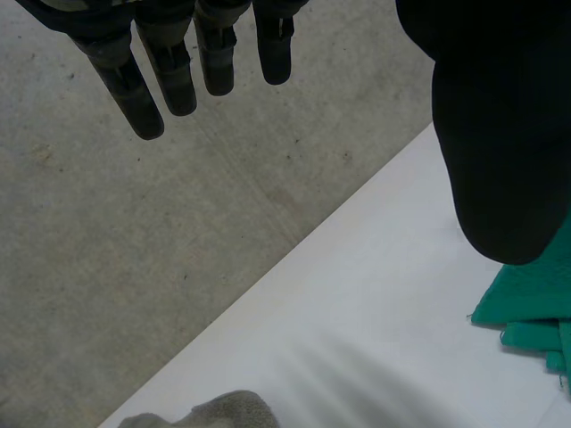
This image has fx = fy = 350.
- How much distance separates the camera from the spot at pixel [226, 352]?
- 515 mm
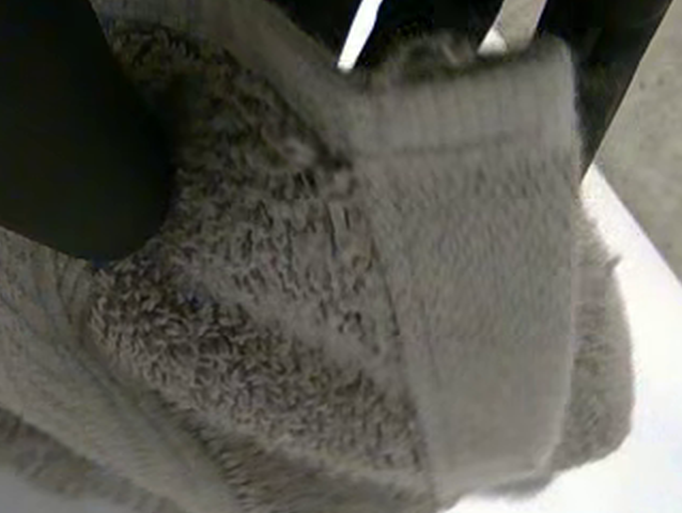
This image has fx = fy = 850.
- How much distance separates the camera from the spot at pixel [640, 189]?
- 631 mm
